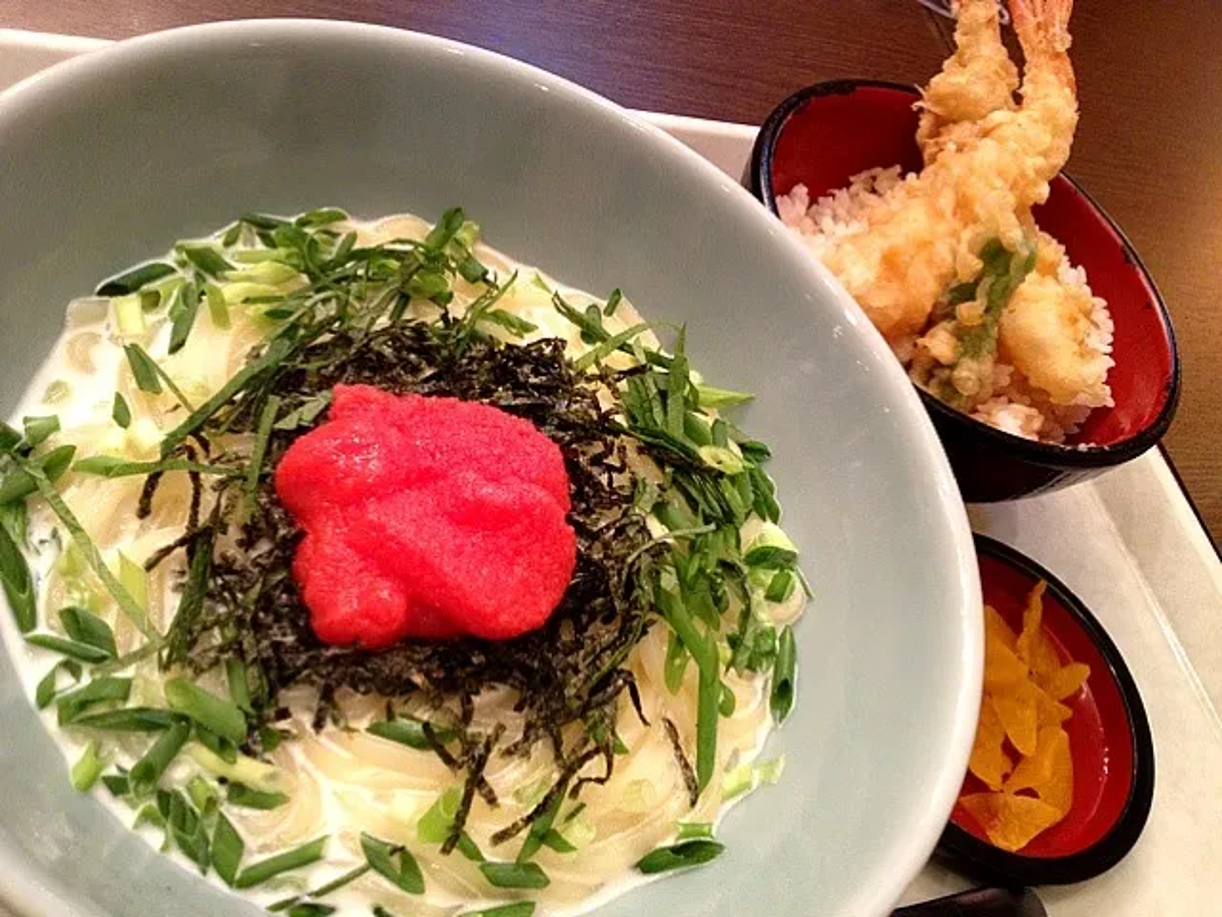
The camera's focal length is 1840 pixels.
1. how far between pixel x=272, y=365 and the small red dish at x=1070, y=214
Roughly is fine. Tell me briefly.
24 cm or so.
2. Looking at this photo, what's the depth of the small red dish at x=1070, y=214? Roughly is fine. Tell me briefly.
Its depth is about 49 cm.
3. Is the distance from the camera to pixel x=272, y=365 smaller than the distance from the camera to pixel x=1205, y=600?
yes
4. Tell me if pixel x=608, y=390 is beyond 76 cm from the camera.
no
5. Could you estimate how far pixel x=73, y=381 is from the camera? Roughly is fine. Tell me briefly.
Approximately 36 cm.
6. Calculate the distance from pixel x=73, y=381 to pixel x=608, y=390. Roughly is fine. Tell me briefly.
roughly 11 cm
